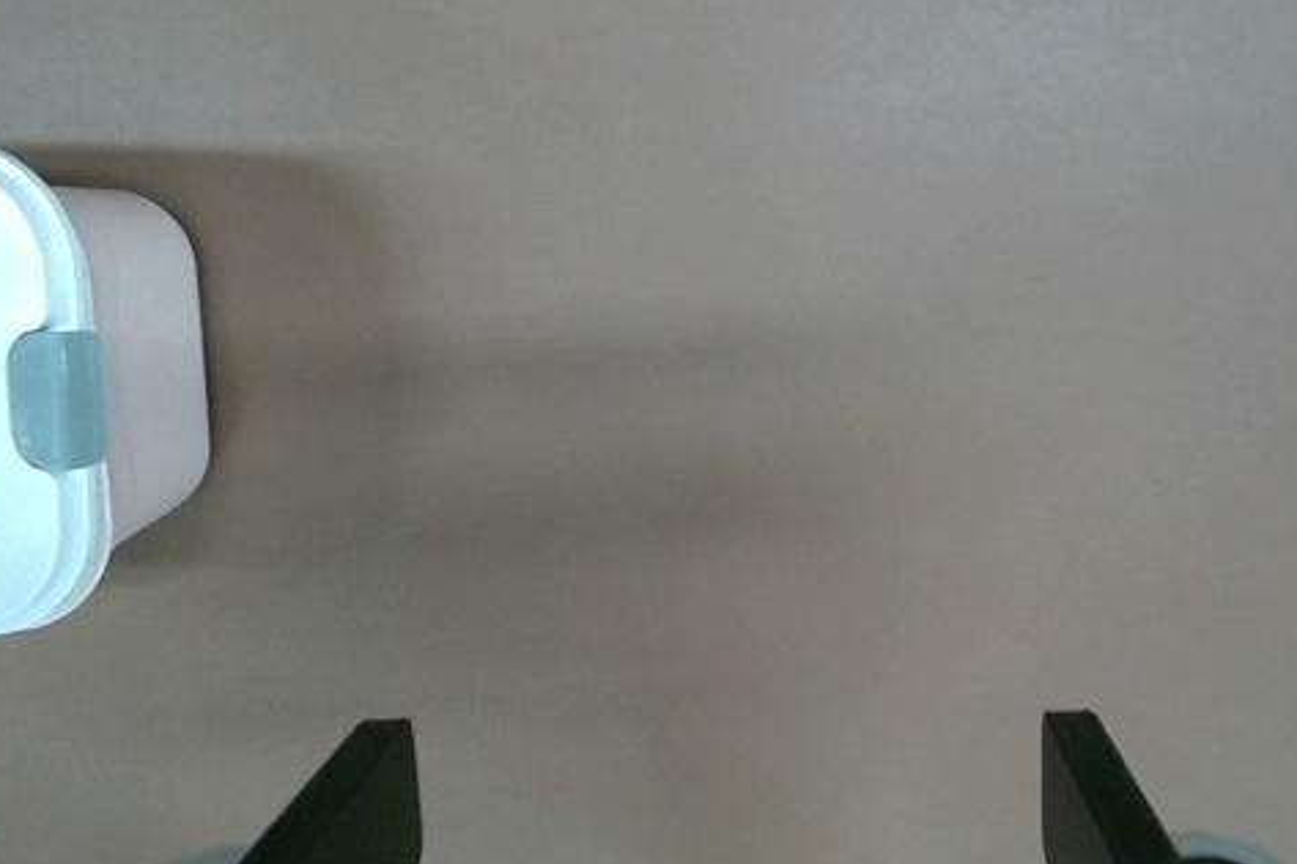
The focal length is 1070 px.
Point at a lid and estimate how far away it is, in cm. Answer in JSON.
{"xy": [12, 426], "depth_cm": 48.6}
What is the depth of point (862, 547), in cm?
64.5
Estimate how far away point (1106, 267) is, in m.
0.610
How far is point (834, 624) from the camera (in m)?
0.653
